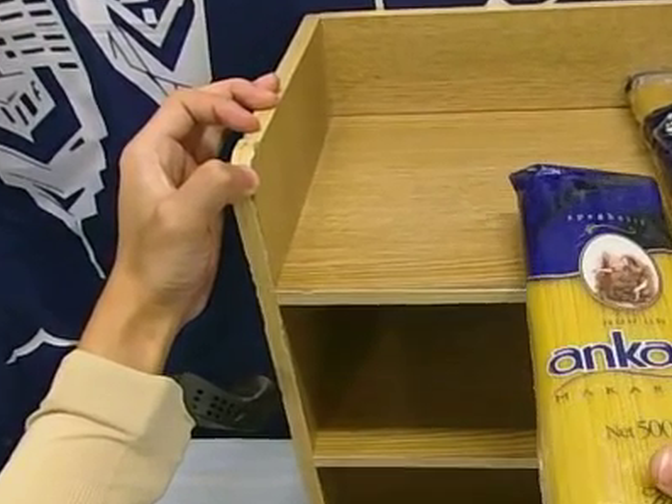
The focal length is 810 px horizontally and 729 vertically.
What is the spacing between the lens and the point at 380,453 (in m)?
0.530

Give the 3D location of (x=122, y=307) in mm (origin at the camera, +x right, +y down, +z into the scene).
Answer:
(-105, 32, 412)

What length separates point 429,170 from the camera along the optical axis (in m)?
0.551

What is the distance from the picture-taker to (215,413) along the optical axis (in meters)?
0.423

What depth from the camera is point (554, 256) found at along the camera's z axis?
0.401m

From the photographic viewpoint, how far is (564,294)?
0.379 metres

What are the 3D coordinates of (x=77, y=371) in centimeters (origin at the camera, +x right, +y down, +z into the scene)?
(-12.2, 6.3, 38.8)

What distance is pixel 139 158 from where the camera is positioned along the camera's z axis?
433 mm

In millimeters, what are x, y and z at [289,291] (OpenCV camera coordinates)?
(-25, 24, 444)

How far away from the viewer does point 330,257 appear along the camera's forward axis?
468 mm

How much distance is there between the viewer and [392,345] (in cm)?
60.6

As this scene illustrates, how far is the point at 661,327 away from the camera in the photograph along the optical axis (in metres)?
0.352
